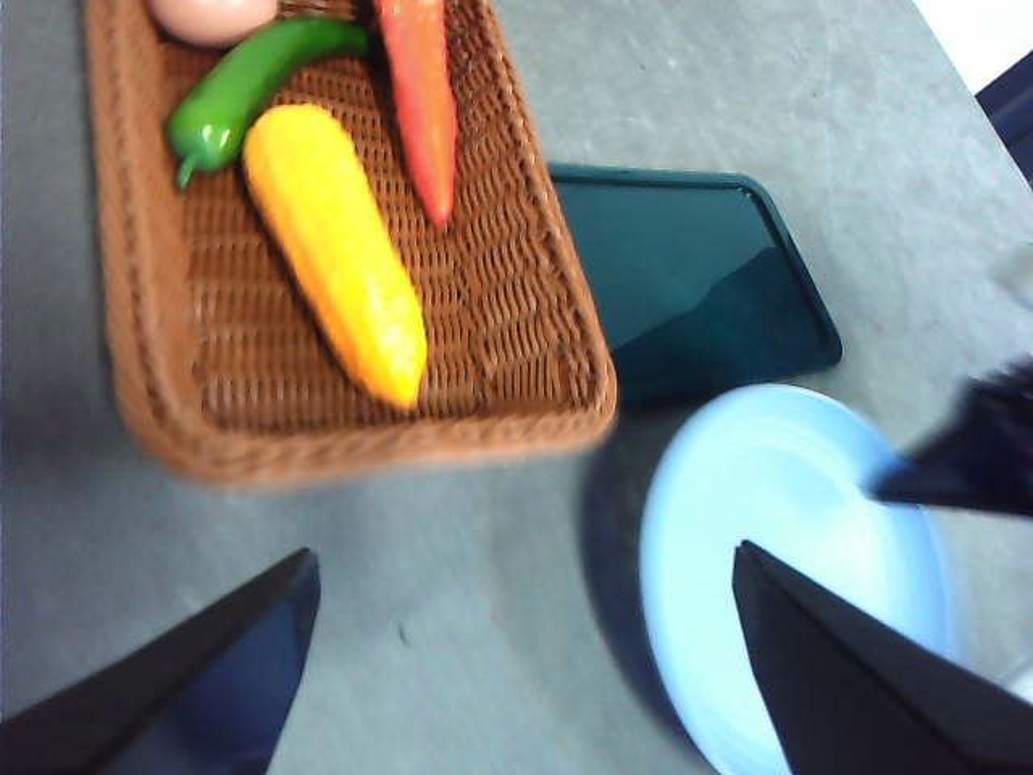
If this photo were printed on thin paper and viewed from the back against a light, which side would the green pepper at <205, 129> be on, left or right?
Answer: right
If the column index for the red-orange carrot were accidentally copied from the green pepper at <205, 129>, would it be too small or too large, with columns numbered left to right?
Answer: too small
If the camera wanted to lean toward the brown wicker basket at <231, 386>, which way would it lean, left or right?
Answer: left
